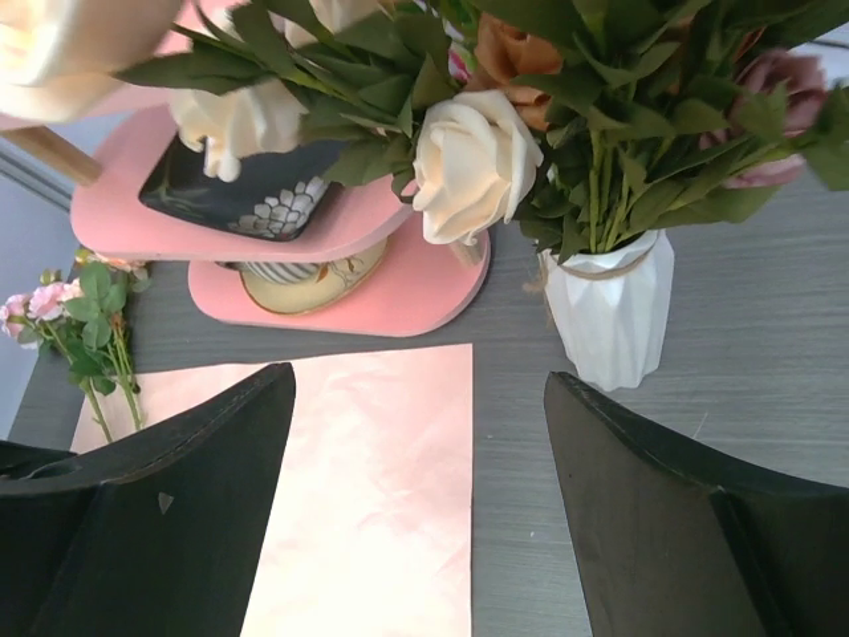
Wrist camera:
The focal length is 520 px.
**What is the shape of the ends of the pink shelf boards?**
Smoothly rounded

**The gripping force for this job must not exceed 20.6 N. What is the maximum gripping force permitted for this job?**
The maximum permitted gripping force is 20.6 N.

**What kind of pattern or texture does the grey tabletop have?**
The grey tabletop has a streaked, wood-grain pattern.

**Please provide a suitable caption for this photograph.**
A gripper is positioned above a grey table holding artificial flowers, a pink tiered shelf and a sheet of pale pink paper.

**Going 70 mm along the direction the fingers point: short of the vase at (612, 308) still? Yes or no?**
Yes.

